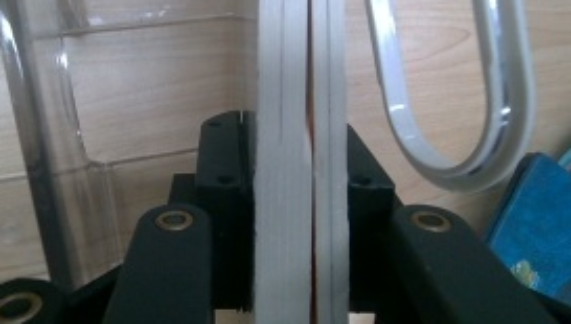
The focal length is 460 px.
Operator: the depth at the spot at pixel (335, 93)?
A: 11.9 centimeters B: 28.2 centimeters C: 7.7 centimeters D: 18.3 centimeters
Robot: C
Operator: How far does the camera sit from the spot at pixel (180, 15)?
A: 57.9 centimeters B: 40.1 centimeters C: 27.7 centimeters D: 19.2 centimeters
Robot: D
Operator: In terms of distance to the camera, which is greater: the spot at pixel (423, 84) or the spot at pixel (180, 243)?
A: the spot at pixel (423, 84) B: the spot at pixel (180, 243)
Robot: A
Operator: Please report the distance between the lens and the spot at pixel (88, 63).
A: 9.2 centimeters B: 18.0 centimeters
Robot: B
Operator: depth of the spot at pixel (450, 272)
A: 4.1 centimeters B: 6.6 centimeters
Robot: B
Operator: Find the distance between the spot at pixel (509, 70) and the camera.
A: 5.4 centimeters B: 8.1 centimeters C: 3.6 centimeters
Robot: B
